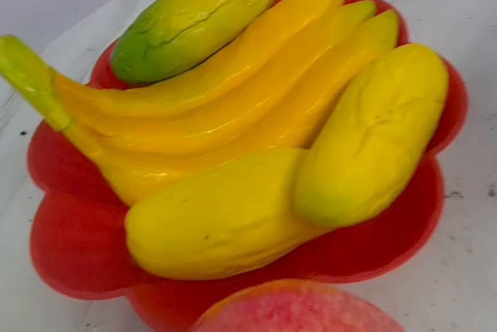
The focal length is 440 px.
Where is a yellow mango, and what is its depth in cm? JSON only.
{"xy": [365, 156], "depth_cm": 18.6}
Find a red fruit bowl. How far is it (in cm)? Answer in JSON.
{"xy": [81, 258], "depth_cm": 22.9}
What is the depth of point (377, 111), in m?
0.195
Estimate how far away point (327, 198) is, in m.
0.186
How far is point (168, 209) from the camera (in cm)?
21.4
